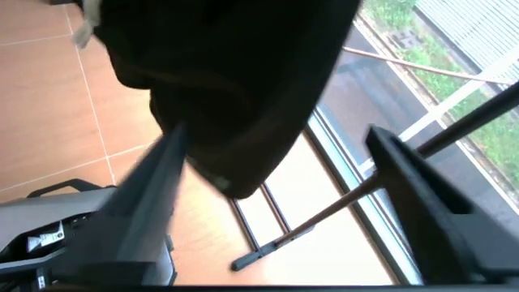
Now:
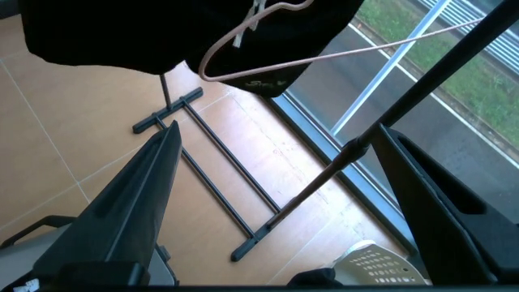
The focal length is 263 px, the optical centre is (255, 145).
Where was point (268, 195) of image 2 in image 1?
[282, 214]
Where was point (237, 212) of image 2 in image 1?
[247, 222]
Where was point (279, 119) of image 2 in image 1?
[308, 142]
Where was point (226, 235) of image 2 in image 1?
[232, 243]
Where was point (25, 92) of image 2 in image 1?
[85, 66]
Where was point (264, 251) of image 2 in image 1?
[266, 269]
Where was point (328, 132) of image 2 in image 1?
[355, 165]
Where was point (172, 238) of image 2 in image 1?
[179, 231]
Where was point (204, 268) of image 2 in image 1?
[203, 269]
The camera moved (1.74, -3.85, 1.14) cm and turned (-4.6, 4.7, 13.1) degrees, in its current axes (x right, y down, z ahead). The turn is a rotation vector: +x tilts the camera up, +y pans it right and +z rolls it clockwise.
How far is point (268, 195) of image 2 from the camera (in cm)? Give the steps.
Same point in image 1: (282, 214)
Lens distortion: small
Without the rotation = (282, 214) rotated by (4.6, -4.7, -13.1) degrees = (272, 186)
Shift in y = 186 - 195 = -9 px, too small to triangulate
Depth ≈ 114.0 cm
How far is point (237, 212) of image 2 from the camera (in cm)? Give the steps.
Same point in image 1: (247, 222)
Lens distortion: small
Without the rotation = (247, 222) rotated by (4.6, -4.7, -13.1) degrees = (241, 202)
Shift in y = 202 - 212 = -10 px
Pixels from centre = 202 - 145 = 57 px
Depth = (focal length · move down - pixels from centre · move ahead) / shift = (263 · (-3.85) - 57 · 1.14) / (-10) = (-1012.55 - 64.98) / (-10) = -1077.53 / (-10) = 107.8 cm
